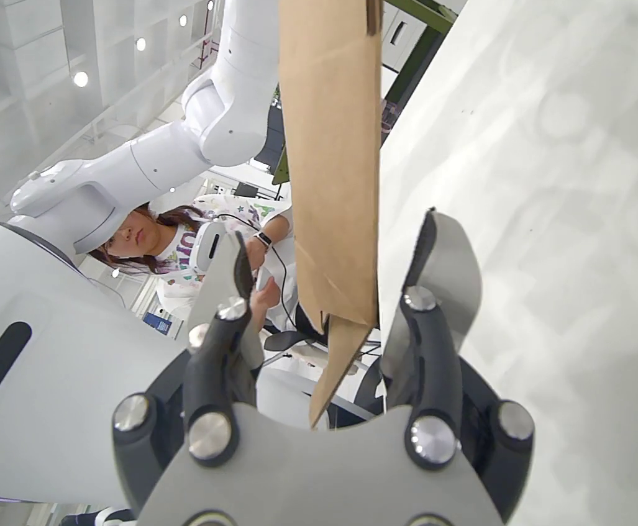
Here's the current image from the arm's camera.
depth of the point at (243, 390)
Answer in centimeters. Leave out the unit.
8.1
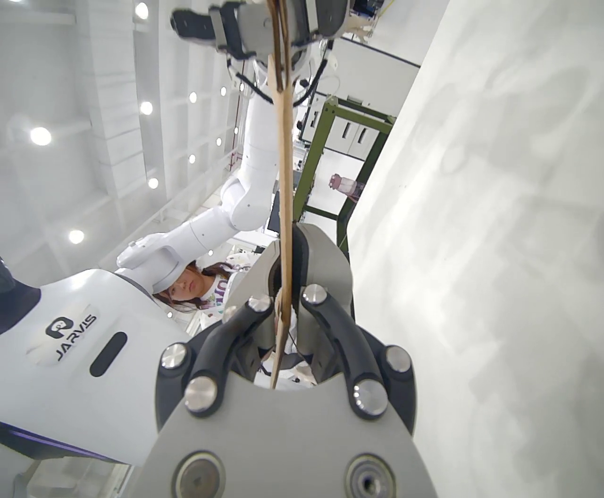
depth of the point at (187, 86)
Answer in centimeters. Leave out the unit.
458.7
